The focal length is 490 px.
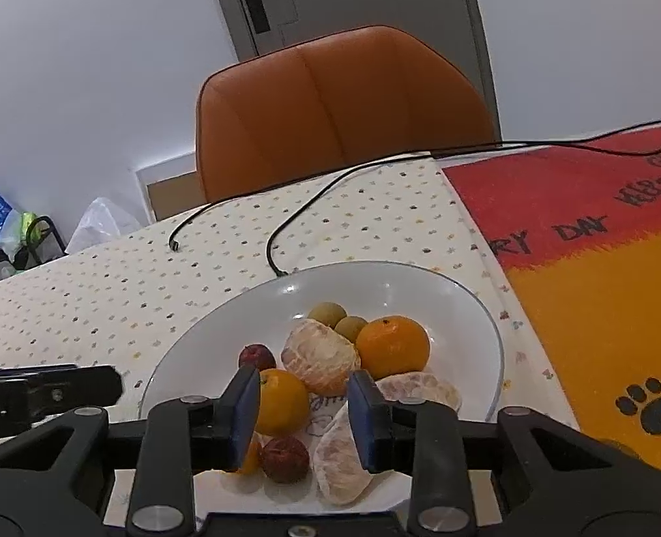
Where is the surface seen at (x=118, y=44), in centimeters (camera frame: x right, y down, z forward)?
(-77.2, -83.0, 154.0)

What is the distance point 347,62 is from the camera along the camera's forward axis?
744mm

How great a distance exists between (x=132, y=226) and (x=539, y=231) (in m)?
1.64

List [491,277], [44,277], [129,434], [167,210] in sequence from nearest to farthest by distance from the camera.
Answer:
[129,434]
[491,277]
[44,277]
[167,210]

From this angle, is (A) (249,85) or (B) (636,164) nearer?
(B) (636,164)

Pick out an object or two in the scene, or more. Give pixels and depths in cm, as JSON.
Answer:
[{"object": "desk", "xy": [81, 289], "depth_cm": 52.3}, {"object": "white plate", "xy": [473, 309], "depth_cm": 27.1}]

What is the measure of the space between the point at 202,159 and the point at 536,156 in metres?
0.43

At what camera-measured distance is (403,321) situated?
27.5 cm

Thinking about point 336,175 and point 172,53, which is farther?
point 172,53

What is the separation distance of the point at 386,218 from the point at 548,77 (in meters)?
1.06

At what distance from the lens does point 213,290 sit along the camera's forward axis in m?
0.44

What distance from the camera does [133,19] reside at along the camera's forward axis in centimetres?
150.0

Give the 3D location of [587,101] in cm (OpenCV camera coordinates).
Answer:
(64.8, -41.3, 104.4)

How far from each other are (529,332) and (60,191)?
1999 millimetres

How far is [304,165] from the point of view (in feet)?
2.41

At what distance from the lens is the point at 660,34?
66.2 centimetres

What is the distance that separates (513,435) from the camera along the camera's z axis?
0.267ft

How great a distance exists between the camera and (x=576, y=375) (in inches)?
10.04
